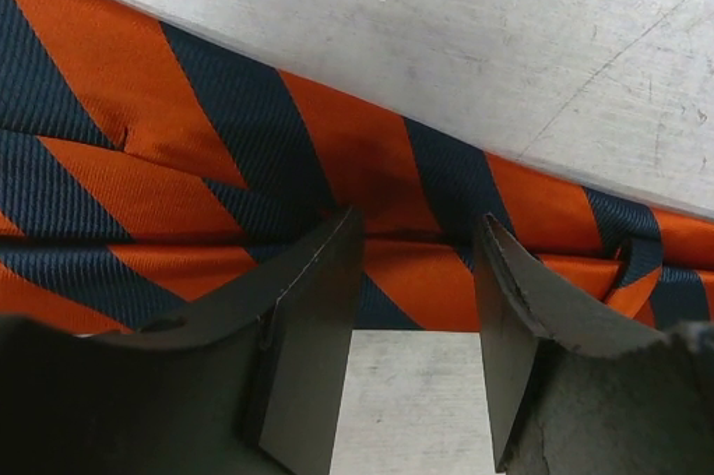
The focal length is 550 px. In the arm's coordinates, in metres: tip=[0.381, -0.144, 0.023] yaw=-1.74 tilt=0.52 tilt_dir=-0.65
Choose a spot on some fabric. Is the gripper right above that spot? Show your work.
Fabric: at (162, 161)
Going straight down, the gripper lands at: (412, 215)
Offset right in the picture ≈ -0.061 m
Offset up in the picture ≈ 0.023 m
Picture right, in the arm's axes = (cos(yaw), sin(yaw)) = (cos(-1.74), sin(-1.74)) = (-0.168, -0.986)
Picture up, in the arm's axes = (-sin(yaw), cos(yaw)) = (0.986, -0.168)
Move = offset right * picture right + offset up * picture up = -0.061 * (-0.168, -0.986) + 0.023 * (0.986, -0.168) = (0.033, 0.056) m
Target = tip + move = (0.381, -0.144) + (0.033, 0.056) = (0.414, -0.088) m
Distance to move = sqrt(0.033^2 + 0.056^2) = 0.065 m
Lined up (within 0.02 m)? 0.065 >= 0.02, so no
